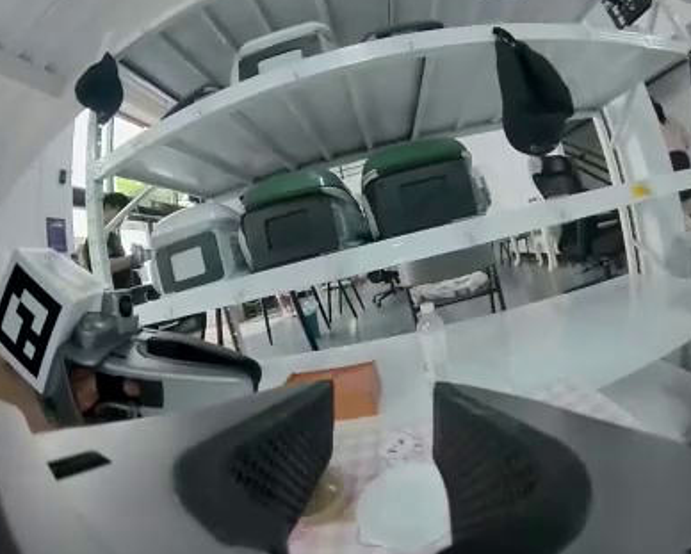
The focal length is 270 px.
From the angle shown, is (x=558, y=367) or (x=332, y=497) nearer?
(x=332, y=497)

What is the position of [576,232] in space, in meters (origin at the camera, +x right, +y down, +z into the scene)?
(1.442, -0.262, 1.304)

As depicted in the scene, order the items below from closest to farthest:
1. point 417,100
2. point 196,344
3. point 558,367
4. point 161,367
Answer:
1. point 161,367
2. point 196,344
3. point 558,367
4. point 417,100

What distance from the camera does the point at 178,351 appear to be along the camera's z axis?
0.698ft

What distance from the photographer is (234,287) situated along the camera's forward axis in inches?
21.52

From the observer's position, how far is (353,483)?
406 mm

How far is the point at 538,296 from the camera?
2.192 m

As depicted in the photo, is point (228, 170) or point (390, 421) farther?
point (228, 170)

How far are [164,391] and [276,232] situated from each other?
1.776 ft

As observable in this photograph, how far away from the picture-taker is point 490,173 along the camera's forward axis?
2999mm

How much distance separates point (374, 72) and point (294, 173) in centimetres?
31.8

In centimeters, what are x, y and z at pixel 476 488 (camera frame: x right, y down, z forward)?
(4.3, 7.7, 7.6)

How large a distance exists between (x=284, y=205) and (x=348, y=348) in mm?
679

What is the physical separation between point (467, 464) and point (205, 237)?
31.86 inches

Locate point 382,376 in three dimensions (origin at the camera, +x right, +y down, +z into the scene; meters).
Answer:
(0.103, 0.300, 0.779)

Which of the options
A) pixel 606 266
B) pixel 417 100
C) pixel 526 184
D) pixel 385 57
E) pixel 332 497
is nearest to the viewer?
pixel 332 497

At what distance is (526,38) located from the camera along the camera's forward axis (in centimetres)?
37.4

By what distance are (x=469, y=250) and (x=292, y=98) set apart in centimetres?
94.0

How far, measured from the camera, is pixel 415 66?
0.535 m

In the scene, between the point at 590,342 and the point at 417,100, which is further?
the point at 417,100

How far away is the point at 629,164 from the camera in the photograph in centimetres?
76.9

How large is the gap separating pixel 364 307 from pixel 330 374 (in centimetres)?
319.2

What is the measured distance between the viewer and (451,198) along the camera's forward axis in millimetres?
592
